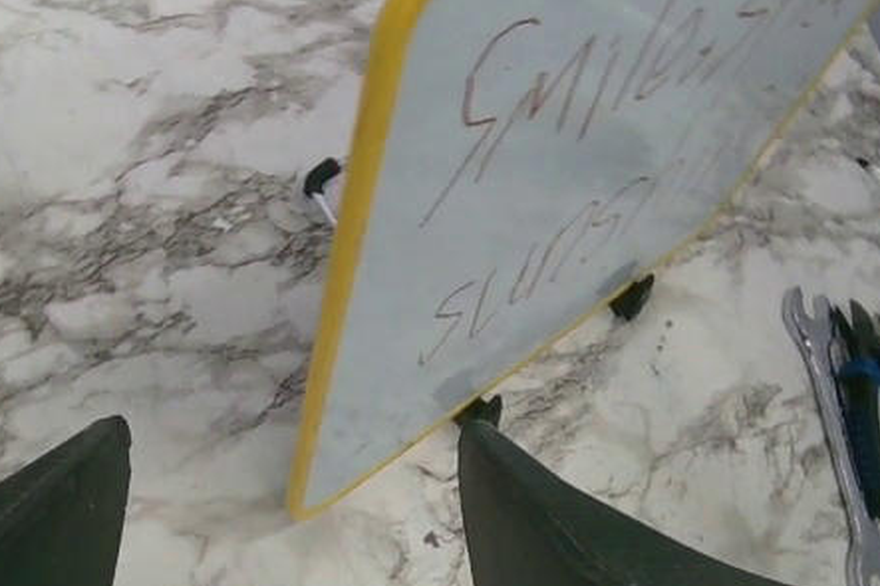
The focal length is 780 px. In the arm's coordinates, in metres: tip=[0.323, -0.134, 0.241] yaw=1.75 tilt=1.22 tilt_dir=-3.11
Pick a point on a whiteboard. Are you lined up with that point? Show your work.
Whiteboard: at (592, 50)
Spot straight below the gripper: (125, 528)
Offset right in the image ~ 0.083 m
Offset up in the image ~ 0.112 m
Image right, in the arm's axes = (cos(yaw), sin(yaw)) = (cos(1.75), sin(1.75)) = (-0.178, 0.984)
Image up, in the arm's axes = (-sin(yaw), cos(yaw)) = (-0.984, -0.178)
Move = offset right * image right + offset up * image up = 0.083 * (-0.178, 0.984) + 0.112 * (-0.984, -0.178) = (-0.125, 0.062) m
Goal = tip + move = (0.323, -0.134) + (-0.125, 0.062) = (0.198, -0.072) m
Distance to move = sqrt((-0.125)**2 + 0.062**2) = 0.140 m
Lined up (within 0.02 m)? 0.140 >= 0.02, so no
